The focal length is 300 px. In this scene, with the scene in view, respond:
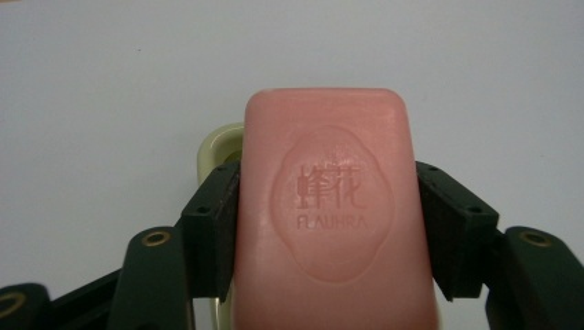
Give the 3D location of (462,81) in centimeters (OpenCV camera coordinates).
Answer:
(12.6, -6.2, 22.0)

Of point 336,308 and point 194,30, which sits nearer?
point 336,308

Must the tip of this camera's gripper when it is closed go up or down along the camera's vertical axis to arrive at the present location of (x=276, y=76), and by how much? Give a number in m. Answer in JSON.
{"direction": "up", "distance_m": 0.072}

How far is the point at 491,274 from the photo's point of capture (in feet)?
0.217

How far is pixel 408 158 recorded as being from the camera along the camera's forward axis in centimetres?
7.5

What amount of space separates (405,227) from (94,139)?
19.0cm

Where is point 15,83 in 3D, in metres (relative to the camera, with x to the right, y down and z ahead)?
(-0.190, -0.057, 0.204)

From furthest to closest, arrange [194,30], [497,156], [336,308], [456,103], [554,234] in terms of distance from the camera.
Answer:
[194,30] → [456,103] → [497,156] → [554,234] → [336,308]

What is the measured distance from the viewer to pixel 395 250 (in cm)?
6.7

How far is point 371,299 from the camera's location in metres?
0.064

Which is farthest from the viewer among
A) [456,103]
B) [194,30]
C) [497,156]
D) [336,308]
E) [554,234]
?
[194,30]

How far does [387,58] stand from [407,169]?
183mm

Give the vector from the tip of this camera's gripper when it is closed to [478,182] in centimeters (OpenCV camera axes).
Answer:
(10.2, 0.3, 6.5)

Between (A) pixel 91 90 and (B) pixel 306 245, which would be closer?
(B) pixel 306 245

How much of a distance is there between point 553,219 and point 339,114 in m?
0.167

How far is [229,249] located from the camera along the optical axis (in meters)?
0.072

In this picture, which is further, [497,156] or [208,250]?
[497,156]

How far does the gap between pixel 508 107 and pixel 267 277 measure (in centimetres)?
22.3

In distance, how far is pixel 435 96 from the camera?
211mm

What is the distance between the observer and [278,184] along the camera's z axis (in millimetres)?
72

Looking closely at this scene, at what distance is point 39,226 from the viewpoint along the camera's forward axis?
155 millimetres

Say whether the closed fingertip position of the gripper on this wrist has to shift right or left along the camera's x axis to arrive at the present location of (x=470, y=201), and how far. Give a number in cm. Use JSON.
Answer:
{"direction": "right", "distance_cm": 3.1}

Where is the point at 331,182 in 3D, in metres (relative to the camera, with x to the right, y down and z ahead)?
(0.009, 0.004, 0.071)

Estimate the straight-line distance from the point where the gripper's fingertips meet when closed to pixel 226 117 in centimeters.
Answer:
10.5

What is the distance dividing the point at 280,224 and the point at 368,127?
3.4 centimetres

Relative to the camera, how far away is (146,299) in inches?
2.00
